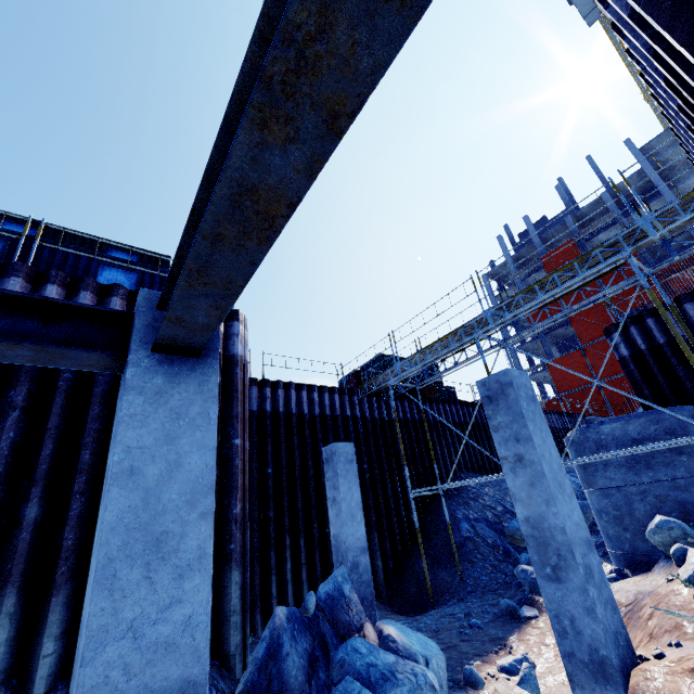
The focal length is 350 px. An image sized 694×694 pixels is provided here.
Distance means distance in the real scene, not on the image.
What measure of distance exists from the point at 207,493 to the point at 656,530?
26.0 feet

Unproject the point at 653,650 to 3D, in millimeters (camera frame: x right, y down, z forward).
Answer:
(4042, 3999, 4578)

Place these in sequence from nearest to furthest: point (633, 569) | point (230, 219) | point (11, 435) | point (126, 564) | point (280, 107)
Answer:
point (280, 107) < point (230, 219) < point (126, 564) < point (11, 435) < point (633, 569)

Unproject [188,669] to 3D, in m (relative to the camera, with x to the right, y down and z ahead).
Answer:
(-0.86, 1.74, 1.88)

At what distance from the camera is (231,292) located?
198 cm

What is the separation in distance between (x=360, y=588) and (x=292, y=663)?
3864 mm

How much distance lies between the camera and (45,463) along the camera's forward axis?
17.7 ft

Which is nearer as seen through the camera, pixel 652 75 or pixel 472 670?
pixel 652 75

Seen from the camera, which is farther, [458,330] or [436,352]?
[436,352]

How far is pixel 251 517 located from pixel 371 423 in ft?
20.4

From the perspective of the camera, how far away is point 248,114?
1.15 m

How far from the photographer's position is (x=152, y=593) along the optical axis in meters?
1.93

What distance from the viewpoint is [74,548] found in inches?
205

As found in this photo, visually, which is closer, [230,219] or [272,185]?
[272,185]

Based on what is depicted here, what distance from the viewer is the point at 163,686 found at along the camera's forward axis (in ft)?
5.89

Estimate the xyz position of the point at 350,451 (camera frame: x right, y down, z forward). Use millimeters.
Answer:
(100, 2752, 9125)

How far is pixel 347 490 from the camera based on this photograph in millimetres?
8570

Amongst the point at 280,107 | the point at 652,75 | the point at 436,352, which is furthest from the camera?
the point at 436,352

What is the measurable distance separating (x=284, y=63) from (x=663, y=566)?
9.58m

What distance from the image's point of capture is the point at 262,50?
1.29 meters

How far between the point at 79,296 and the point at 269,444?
7.11 meters

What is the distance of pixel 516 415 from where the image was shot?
17.0 feet

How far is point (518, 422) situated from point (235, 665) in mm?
5976
